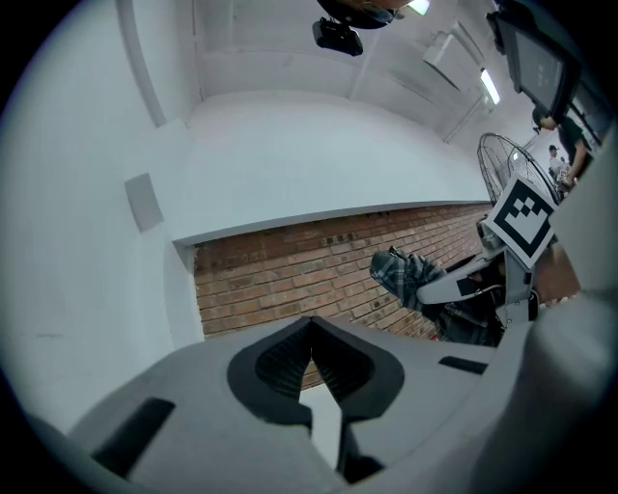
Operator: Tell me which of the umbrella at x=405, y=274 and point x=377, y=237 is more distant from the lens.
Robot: Point x=377, y=237.
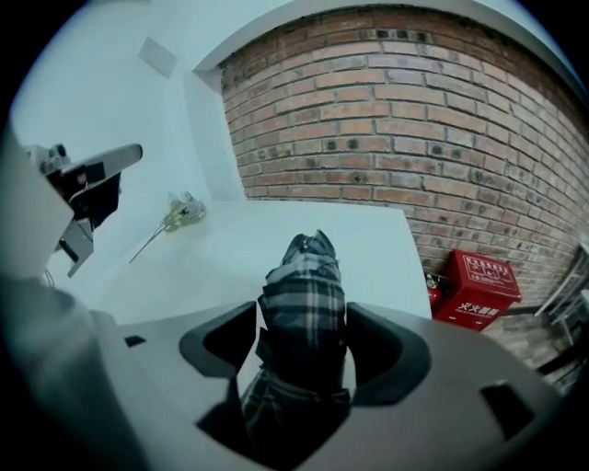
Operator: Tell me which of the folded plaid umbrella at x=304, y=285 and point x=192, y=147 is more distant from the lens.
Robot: Point x=192, y=147.
